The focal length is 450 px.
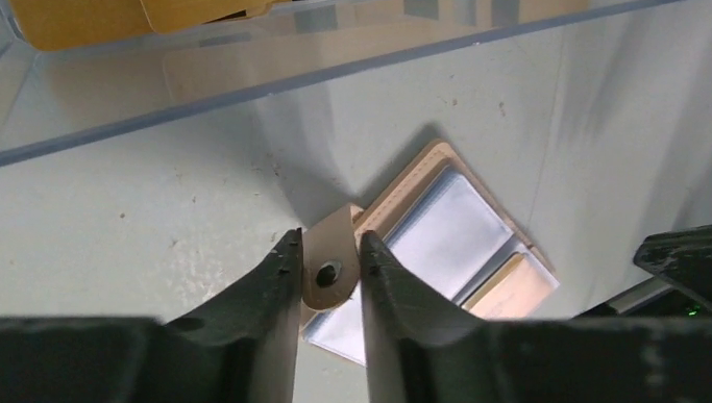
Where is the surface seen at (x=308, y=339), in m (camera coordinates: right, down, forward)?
(-0.021, 0.060, 0.194)

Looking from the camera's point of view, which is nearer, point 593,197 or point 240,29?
point 240,29

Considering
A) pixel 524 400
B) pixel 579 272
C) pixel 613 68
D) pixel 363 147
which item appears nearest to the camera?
pixel 524 400

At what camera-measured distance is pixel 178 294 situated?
0.532ft

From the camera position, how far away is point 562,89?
0.20m

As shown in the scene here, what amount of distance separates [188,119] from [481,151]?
4.85 inches

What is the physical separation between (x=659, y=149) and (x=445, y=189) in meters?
0.15

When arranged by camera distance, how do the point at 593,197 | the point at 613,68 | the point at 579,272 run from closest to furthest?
the point at 613,68
the point at 593,197
the point at 579,272

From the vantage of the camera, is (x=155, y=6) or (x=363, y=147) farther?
(x=363, y=147)

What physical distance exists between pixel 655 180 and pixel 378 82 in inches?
8.43

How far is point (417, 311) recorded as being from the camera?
83mm

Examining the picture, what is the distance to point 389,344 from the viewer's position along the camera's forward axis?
8.1 cm

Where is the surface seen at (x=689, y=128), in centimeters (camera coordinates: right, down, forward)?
(19.4, -4.3, 26.5)

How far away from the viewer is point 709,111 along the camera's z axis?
266 mm

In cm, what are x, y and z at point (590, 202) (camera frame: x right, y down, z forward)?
(13.2, 0.0, 25.7)

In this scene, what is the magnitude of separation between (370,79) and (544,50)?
0.263ft

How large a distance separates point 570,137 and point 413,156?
3.57 inches

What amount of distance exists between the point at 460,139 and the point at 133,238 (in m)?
0.13

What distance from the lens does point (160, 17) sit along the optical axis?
0.320ft

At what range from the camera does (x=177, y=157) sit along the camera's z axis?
0.14 meters

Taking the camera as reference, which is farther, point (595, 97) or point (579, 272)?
point (579, 272)

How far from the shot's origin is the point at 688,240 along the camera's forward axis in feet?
0.65

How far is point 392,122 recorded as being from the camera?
0.17m
